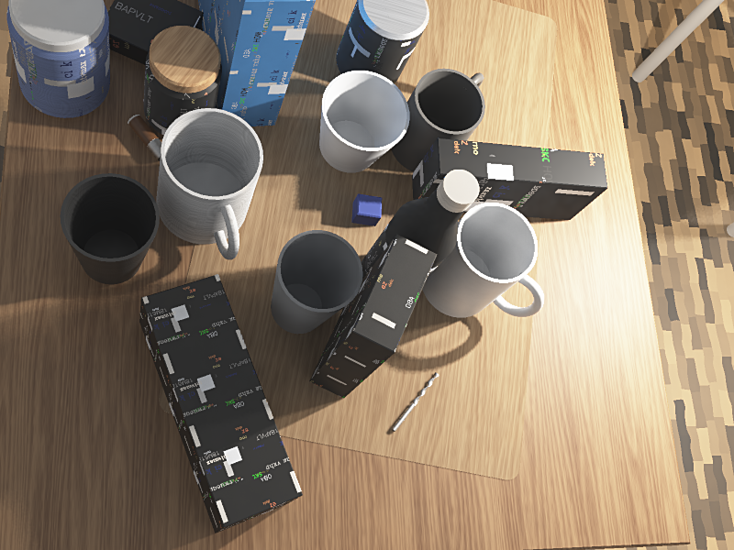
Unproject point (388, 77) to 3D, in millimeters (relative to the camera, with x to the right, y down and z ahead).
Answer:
(23, -211, 973)

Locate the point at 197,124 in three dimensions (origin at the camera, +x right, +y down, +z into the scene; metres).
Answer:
(-0.156, -0.139, 0.841)

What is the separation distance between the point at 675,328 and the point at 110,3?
4.061 ft

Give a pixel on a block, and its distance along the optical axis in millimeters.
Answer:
(366,210), 925 millimeters

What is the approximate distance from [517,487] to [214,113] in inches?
18.14

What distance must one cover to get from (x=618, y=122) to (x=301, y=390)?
503 mm

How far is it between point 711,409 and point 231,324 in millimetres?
1216

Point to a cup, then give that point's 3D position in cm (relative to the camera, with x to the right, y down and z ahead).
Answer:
(361, 120), at (-0.6, -16.5, 97.4)

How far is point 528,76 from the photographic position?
3.483 ft

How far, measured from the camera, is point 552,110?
3.460 ft

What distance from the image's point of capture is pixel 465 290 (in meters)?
0.869

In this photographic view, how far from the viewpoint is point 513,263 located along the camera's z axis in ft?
2.965

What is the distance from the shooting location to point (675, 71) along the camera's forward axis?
196.9 cm

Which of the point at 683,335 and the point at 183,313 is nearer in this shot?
the point at 183,313

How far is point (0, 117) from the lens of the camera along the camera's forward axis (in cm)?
155.9

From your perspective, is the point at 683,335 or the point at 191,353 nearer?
the point at 191,353

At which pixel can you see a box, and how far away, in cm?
(374, 317), 72.2 cm

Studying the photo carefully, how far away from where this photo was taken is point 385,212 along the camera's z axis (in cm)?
95.7

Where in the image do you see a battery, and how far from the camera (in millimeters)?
[146,135], 904 millimeters

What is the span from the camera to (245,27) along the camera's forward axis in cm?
77.7
